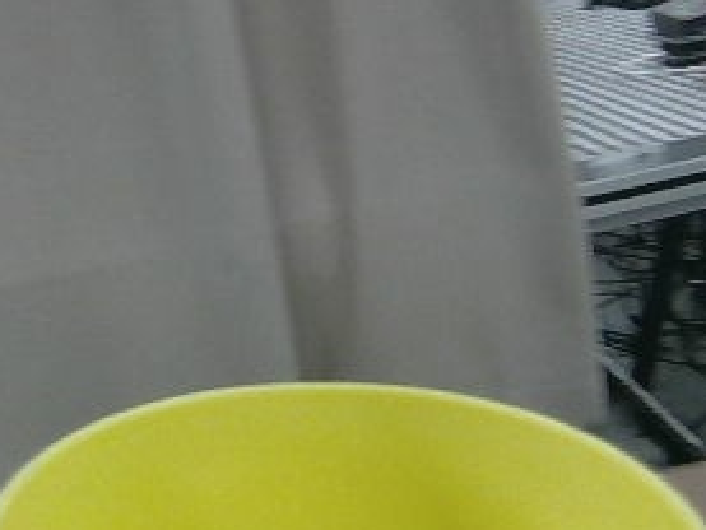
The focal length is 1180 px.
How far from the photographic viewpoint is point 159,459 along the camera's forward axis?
14.4 cm

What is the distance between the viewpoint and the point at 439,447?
0.481ft

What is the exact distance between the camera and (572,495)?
137 millimetres

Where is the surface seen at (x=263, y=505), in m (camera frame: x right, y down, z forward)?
(-0.011, 0.030, 0.150)

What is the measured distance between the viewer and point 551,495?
0.455 ft

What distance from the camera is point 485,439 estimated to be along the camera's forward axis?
14.4cm

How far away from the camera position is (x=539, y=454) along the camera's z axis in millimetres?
139

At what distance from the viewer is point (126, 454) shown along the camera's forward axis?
140 millimetres

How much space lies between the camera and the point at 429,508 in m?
0.148

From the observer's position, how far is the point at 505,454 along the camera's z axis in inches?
5.61
